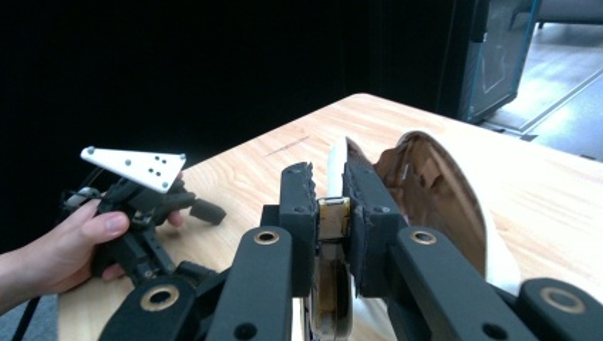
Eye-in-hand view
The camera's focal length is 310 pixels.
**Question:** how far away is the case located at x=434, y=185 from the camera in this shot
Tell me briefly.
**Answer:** The case located at x=434, y=185 is at a depth of 10.7 inches.

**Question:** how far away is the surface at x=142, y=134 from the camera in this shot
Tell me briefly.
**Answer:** In camera coordinates, the surface at x=142, y=134 has a depth of 38.7 inches.

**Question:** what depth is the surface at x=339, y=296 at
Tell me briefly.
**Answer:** From where the picture was taken, the surface at x=339, y=296 is about 3.7 inches away.

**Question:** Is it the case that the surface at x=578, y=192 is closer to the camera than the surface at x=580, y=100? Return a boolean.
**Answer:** true

